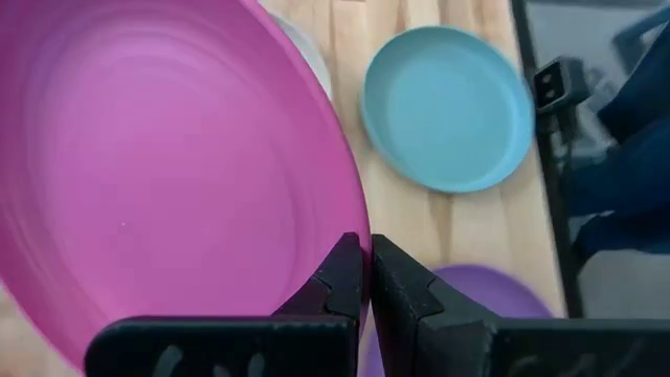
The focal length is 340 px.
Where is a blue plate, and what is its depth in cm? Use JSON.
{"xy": [447, 109], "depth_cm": 37.2}
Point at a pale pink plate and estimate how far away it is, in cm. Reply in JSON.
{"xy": [182, 193], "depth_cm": 14.2}
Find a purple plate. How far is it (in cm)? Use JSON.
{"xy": [485, 284], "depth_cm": 32.7}
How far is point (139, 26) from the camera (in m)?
0.122
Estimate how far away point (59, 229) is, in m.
0.162
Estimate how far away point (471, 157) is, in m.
0.363
